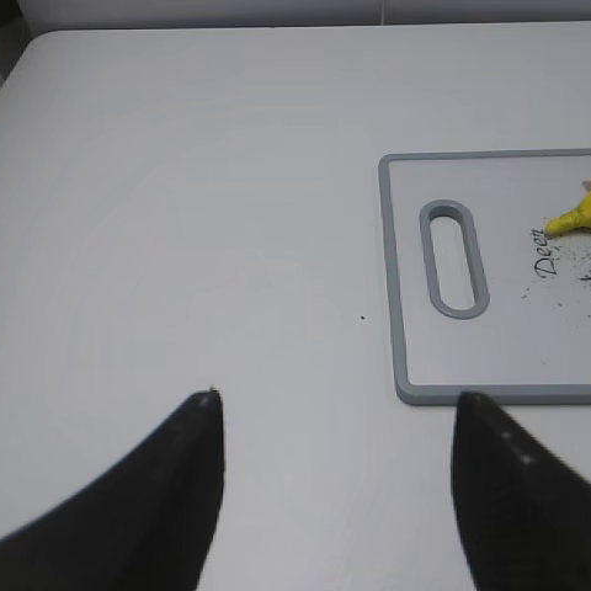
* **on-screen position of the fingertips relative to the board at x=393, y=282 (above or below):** Below.
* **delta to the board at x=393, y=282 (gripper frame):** Right 4.3 cm; down 8.1 cm; forward 29.7 cm.
